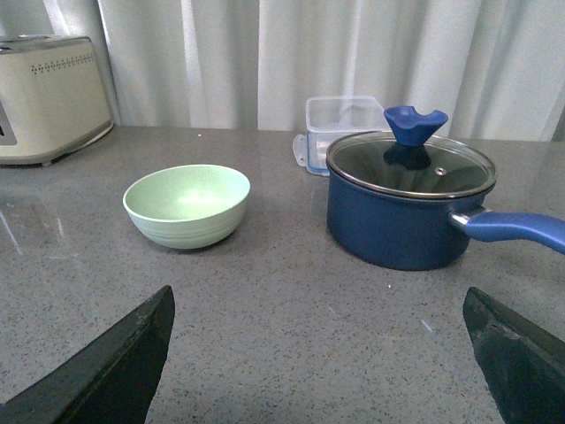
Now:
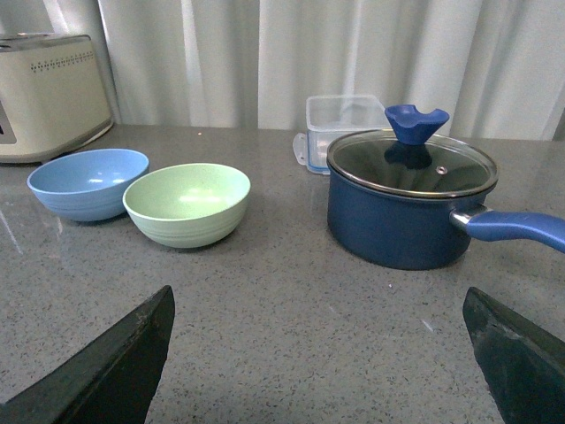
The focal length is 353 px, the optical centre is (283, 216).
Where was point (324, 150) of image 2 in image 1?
[324, 151]
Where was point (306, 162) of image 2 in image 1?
[306, 163]
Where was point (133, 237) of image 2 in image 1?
[133, 238]
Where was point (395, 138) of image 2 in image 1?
[394, 139]
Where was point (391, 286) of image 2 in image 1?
[390, 286]
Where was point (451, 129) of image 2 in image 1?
[450, 130]
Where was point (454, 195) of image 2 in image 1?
[452, 196]
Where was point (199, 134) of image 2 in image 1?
[199, 135]
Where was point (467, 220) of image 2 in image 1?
[466, 221]
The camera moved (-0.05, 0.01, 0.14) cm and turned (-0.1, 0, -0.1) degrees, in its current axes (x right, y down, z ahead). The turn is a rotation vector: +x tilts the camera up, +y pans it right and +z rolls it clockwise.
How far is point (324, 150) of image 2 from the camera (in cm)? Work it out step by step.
In image 1: (324, 151)
Lens distortion: small
With the camera's turn undone = (324, 151) rotated by (0.1, 0, 0.1) degrees = (324, 150)
Disparity in x = 324 - 324 = 0 px, too small to triangulate
Estimated depth: about 54.3 cm
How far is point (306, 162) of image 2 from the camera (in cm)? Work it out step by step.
In image 1: (306, 163)
Lens distortion: small
With the camera's turn undone = (306, 163) rotated by (0.1, 0, 0.1) degrees = (306, 162)
Disparity in x = 306 - 306 = 0 px, too small to triangulate
Estimated depth: about 58.0 cm
